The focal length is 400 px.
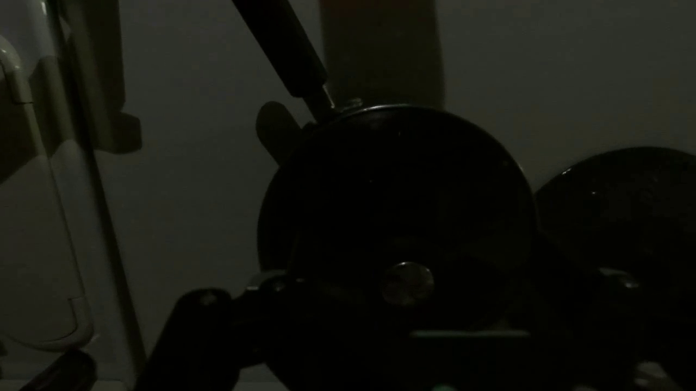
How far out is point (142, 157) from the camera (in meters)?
0.384

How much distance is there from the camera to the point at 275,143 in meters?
0.374

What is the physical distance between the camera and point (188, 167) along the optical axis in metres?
0.385

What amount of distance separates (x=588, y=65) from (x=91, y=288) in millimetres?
533

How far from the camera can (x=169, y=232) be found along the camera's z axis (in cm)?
40.8

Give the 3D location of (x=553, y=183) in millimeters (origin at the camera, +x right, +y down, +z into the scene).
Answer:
(189, -13, 371)

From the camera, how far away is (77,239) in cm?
41.0

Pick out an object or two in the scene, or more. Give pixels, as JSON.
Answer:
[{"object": "glass lid", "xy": [397, 196]}]

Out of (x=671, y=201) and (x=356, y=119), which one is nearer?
(x=356, y=119)

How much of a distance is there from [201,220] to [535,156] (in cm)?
32.8

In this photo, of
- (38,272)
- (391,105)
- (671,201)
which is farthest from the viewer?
(38,272)

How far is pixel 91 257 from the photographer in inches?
16.40

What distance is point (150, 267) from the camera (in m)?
0.422

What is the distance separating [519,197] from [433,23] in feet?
0.575

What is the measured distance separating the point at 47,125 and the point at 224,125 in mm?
165

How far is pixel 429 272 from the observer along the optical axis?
0.728 ft

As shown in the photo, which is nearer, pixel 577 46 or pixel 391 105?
pixel 391 105

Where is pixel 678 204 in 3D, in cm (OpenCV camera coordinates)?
(30.0, 0.6, 36.4)
